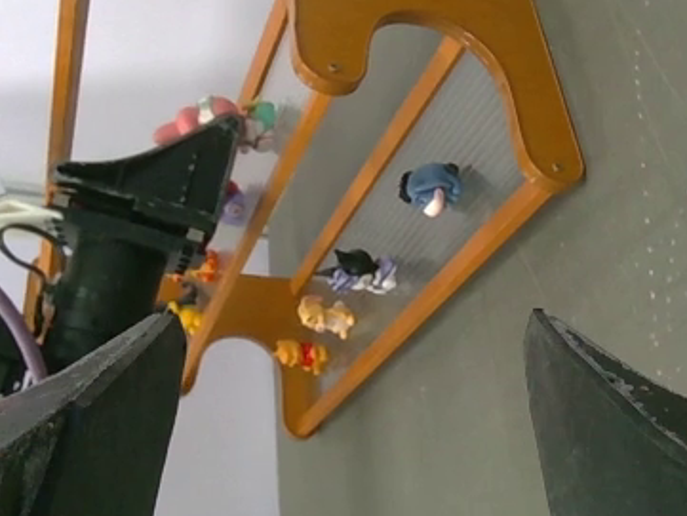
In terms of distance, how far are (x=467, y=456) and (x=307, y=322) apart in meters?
0.23

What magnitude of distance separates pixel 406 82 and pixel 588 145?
26.9 centimetres

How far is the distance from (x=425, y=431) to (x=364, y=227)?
216 millimetres

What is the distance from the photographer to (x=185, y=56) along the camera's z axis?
2.884 ft

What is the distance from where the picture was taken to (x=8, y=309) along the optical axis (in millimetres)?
420

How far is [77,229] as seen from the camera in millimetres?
441

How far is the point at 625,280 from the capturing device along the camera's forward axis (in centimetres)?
39.2

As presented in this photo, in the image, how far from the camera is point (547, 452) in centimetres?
13.3

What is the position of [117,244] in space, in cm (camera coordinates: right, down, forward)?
(-13.3, -0.8, 44.6)

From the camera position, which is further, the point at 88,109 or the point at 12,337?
the point at 88,109

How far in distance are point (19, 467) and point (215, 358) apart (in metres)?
0.96

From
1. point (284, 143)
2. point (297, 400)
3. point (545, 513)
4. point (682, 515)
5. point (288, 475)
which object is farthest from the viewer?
point (288, 475)

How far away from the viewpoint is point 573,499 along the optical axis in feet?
0.38

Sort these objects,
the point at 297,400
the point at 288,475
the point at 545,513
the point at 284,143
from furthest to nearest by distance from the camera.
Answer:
the point at 288,475 > the point at 297,400 > the point at 284,143 > the point at 545,513

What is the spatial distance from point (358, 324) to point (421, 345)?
0.375 ft

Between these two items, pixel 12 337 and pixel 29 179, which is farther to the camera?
pixel 29 179

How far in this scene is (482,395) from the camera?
0.51m

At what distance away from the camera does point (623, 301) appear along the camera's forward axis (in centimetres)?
39.0

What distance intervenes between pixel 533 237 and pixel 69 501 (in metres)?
0.41

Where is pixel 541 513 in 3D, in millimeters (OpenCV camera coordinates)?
(117, 150, 438)

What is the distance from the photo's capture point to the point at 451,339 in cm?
56.2

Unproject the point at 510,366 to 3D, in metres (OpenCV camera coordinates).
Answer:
(0.109, 0.070, 0.485)

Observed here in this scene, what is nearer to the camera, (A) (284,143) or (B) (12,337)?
(B) (12,337)
